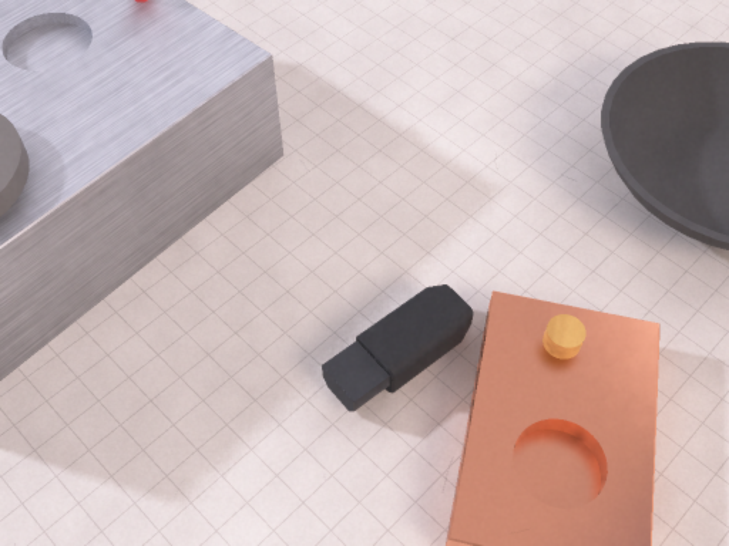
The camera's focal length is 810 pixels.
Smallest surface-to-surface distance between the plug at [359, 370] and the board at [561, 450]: 0.4 cm
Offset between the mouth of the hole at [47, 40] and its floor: 0.5 cm
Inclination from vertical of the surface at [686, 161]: 90 deg
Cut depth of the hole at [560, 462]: 0.8 cm
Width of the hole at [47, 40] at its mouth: 3.0 cm
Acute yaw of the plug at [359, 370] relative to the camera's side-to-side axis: 39 deg
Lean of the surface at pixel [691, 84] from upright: 41 deg
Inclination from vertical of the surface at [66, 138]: 90 deg
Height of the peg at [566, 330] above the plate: 0.7 cm
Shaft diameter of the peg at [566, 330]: 1.2 cm
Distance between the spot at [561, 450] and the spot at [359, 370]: 6.4 cm
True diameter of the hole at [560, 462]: 2.6 cm
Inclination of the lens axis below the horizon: 56 deg
